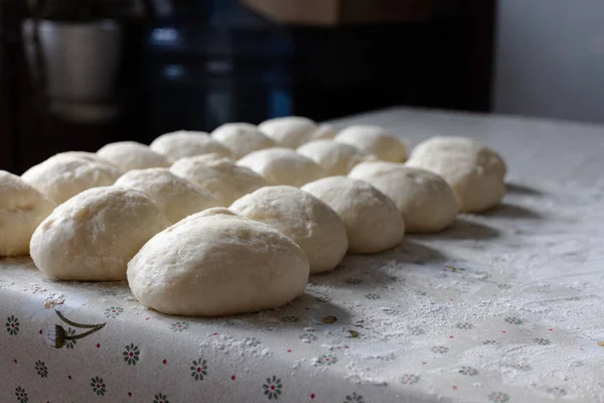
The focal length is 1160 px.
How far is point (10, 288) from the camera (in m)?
0.665
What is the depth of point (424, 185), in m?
0.839
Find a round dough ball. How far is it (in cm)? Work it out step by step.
Pixel: (216, 267)
Edges: (128, 271), (307, 263)
Size in the image = √((307 - 128)² + (271 - 263)²) = 179 px
Actual size ≈ 10.0 cm
Depth = focal length × actual size / size in the image = 1160 × 10.0 / 179 = 64.8 cm
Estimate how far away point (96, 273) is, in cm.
68.0
